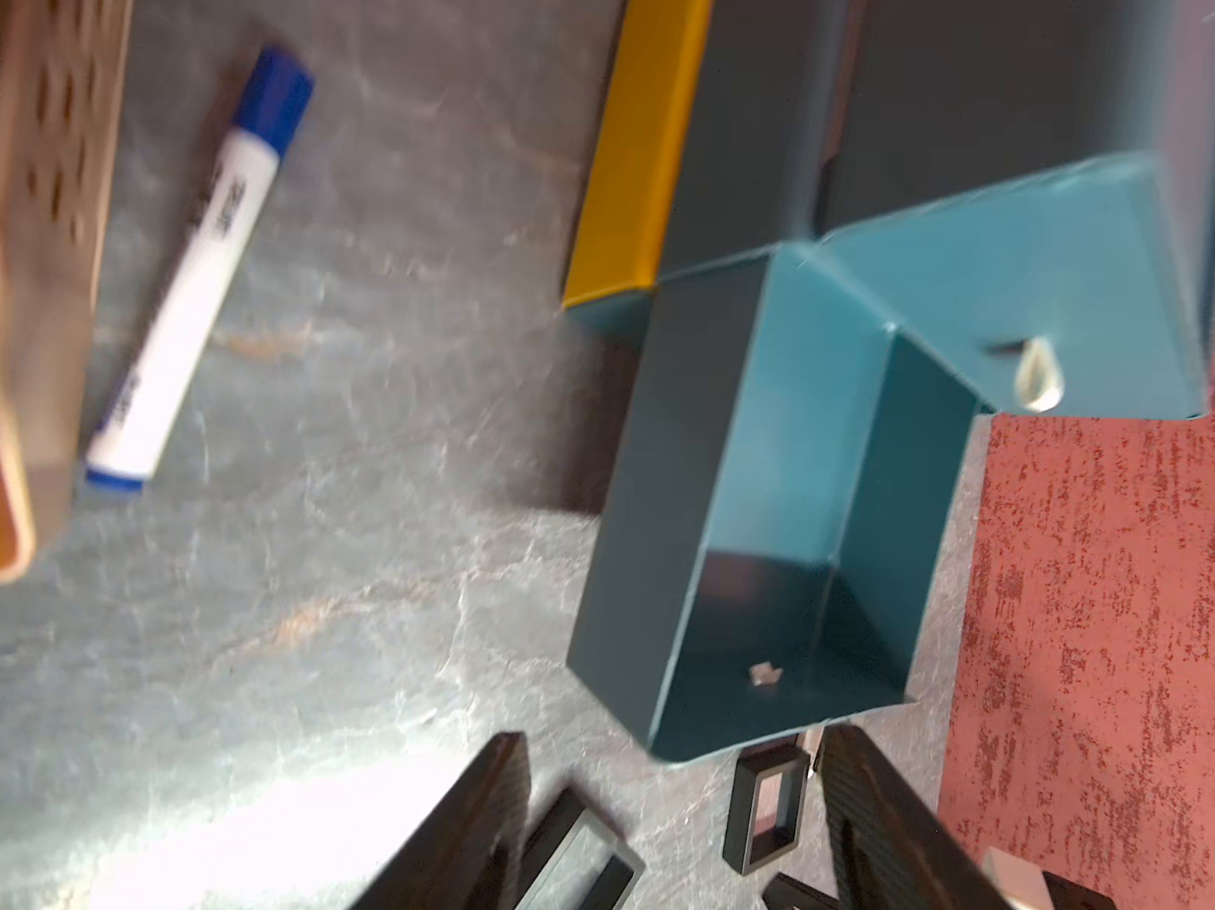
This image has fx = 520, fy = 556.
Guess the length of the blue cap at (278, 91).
It's about 2.9 cm long.
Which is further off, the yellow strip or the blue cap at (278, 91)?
I'd go with the yellow strip.
